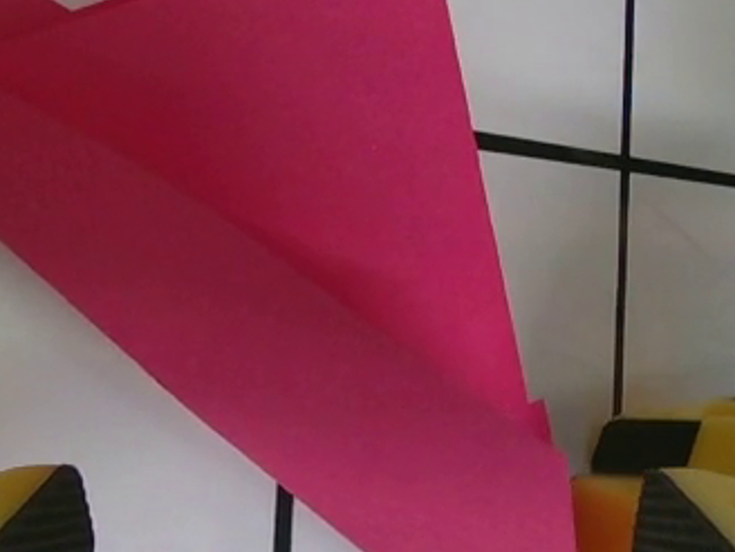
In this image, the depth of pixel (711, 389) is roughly 25.4 centimeters.
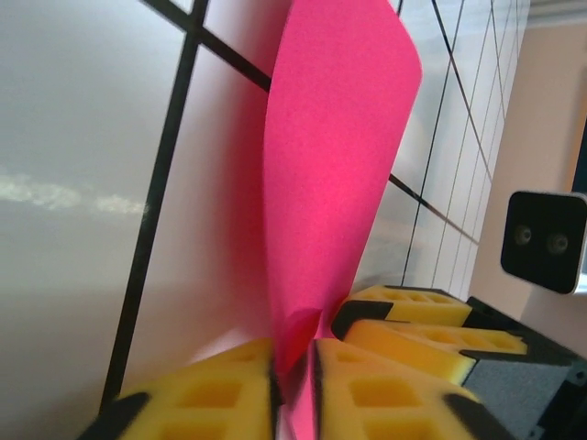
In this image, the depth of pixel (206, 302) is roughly 9.4 centimeters.
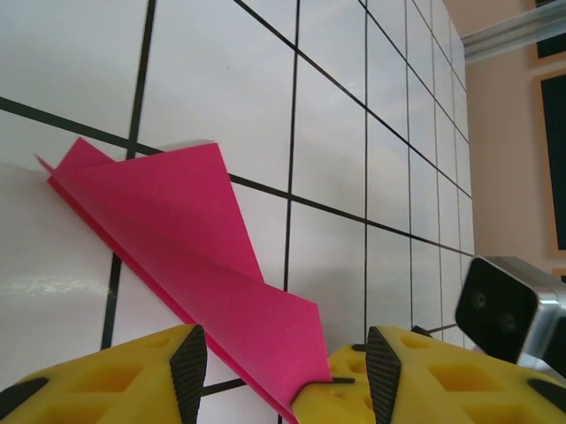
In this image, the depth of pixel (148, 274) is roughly 13.7 centimeters.
